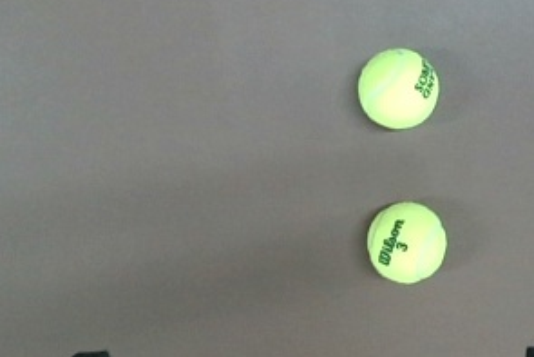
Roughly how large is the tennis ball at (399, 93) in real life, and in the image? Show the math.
Actual size ≈ 6.5 cm
Endpoints: (399, 49), (399, 129)
Size in the image = 129 - 49 = 80 px
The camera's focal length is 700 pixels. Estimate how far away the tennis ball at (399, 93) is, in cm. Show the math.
Distance from the camera = focal length * actual size / size in the image = 700 * 6.5 / 80 = 56.9 cm
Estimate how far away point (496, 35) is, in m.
0.62
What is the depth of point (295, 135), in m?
0.63
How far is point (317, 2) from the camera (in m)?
0.62
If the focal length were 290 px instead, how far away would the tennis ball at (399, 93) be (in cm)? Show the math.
Distance from the camera = focal length * actual size / size in the image = 290 * 6.5 / 80 = 23.6 cm
